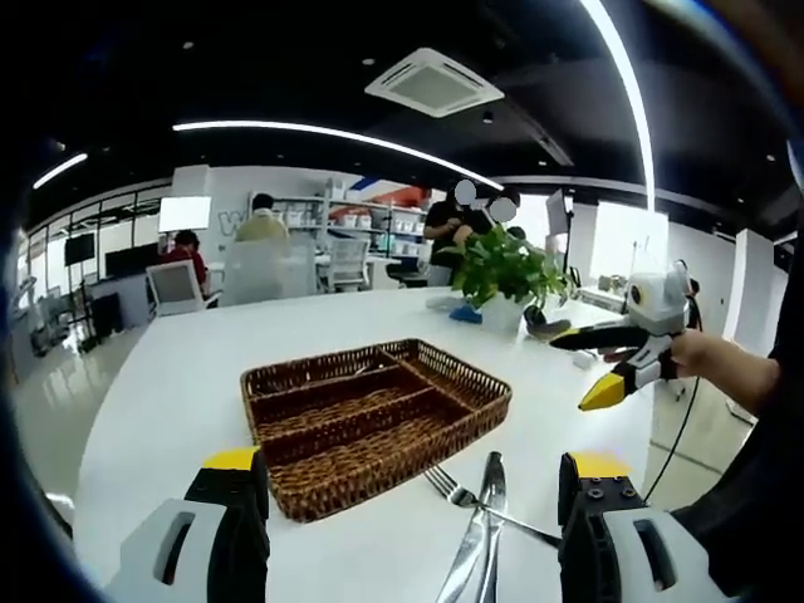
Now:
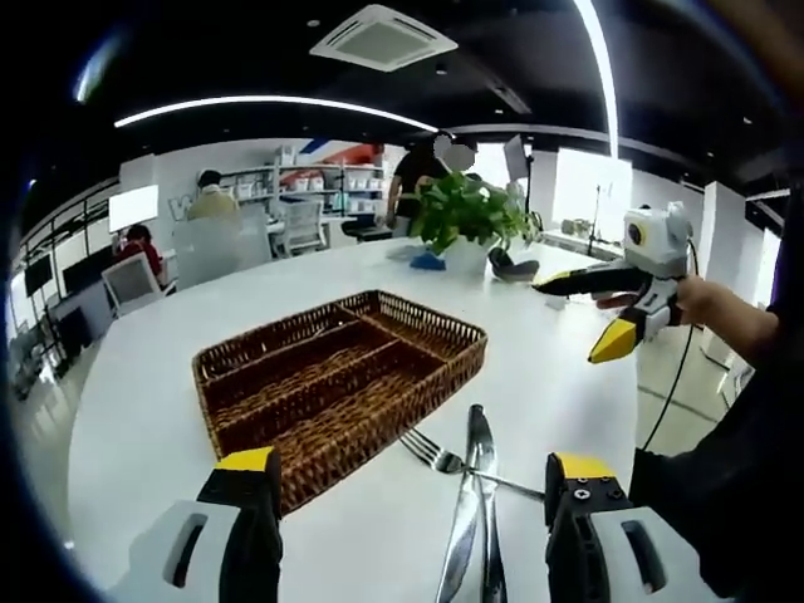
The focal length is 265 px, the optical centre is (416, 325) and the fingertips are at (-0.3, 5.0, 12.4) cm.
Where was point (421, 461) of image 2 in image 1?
[439, 493]
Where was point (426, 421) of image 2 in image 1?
[448, 461]
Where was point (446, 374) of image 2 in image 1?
[472, 422]
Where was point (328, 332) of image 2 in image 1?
[369, 372]
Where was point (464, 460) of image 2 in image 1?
[477, 497]
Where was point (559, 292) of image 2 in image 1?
[571, 347]
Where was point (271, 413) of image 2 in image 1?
[313, 436]
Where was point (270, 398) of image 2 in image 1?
[312, 422]
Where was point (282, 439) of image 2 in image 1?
[317, 458]
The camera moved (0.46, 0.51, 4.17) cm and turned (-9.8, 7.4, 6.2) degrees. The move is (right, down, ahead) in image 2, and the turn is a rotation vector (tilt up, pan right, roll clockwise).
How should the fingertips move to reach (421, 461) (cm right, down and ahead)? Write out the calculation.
In image 1: (439, 493)
Lens distortion: too large to triangulate
Depth by eye ≈ 23.3 cm
Right of the camera ≈ 0.5 cm
Down from the camera ≈ 13.2 cm
Offset = (right, down, depth) − fingertips = (0.5, 13.2, 23.3) − (-0.3, 5.0, 12.4) = (0.8, 8.2, 10.9) cm
Would closing now pinch that exact spot? no
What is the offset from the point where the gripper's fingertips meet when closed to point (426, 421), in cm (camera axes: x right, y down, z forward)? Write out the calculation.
In image 1: (448, 461)
Lens distortion: too large to triangulate
Depth by eye ≈ 28.1 cm
Right of the camera ≈ 1.1 cm
Down from the camera ≈ 10.7 cm
Offset = (right, down, depth) − fingertips = (1.1, 10.7, 28.1) − (-0.3, 5.0, 12.4) = (1.4, 5.7, 15.7) cm
Would closing now pinch that exact spot? no
